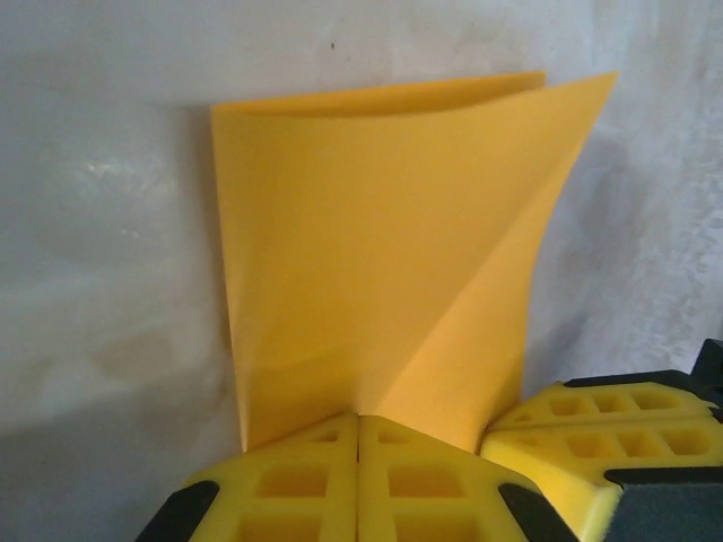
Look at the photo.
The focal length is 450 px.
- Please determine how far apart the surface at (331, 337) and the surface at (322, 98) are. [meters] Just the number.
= 0.041
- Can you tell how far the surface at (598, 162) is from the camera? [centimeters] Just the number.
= 15.0
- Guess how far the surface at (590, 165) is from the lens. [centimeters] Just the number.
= 14.6
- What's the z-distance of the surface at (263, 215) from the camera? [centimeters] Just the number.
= 6.6
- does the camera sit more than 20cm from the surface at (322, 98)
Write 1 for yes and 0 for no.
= 0
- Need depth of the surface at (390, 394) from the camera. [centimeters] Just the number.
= 10.0
